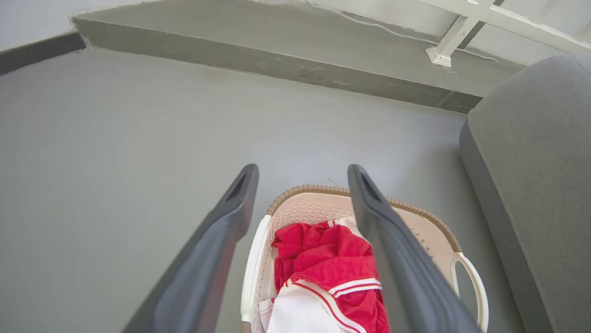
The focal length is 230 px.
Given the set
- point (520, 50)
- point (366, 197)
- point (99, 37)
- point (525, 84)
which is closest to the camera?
point (366, 197)

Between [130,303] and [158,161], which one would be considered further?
[158,161]

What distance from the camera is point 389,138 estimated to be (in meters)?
0.602

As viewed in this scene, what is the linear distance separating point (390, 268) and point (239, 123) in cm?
49.1

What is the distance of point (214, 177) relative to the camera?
0.439 metres

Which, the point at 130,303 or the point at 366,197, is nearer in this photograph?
the point at 366,197

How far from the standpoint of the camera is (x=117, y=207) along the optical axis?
37.3 centimetres

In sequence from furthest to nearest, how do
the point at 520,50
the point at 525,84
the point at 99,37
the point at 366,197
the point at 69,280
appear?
1. the point at 520,50
2. the point at 99,37
3. the point at 525,84
4. the point at 69,280
5. the point at 366,197

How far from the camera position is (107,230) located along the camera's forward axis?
353 millimetres

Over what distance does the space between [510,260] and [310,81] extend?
0.583 metres

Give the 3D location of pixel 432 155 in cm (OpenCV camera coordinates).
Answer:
(37.4, -1.1, 60.4)

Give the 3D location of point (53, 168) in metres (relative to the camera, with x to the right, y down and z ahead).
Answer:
(-0.427, 0.017, 0.379)

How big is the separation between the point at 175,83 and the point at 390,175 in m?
0.559

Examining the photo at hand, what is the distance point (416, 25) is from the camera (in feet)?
2.669

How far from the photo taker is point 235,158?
0.470 m

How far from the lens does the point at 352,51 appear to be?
2.103ft

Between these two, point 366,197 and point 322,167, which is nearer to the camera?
point 366,197

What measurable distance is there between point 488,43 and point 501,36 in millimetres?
45

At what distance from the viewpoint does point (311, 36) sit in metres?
0.632

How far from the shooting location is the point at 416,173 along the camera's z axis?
0.557 m

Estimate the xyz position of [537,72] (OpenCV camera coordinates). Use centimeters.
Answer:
(44.3, -15.8, 38.3)

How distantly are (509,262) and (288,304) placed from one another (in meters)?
0.404

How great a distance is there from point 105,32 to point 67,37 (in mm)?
104
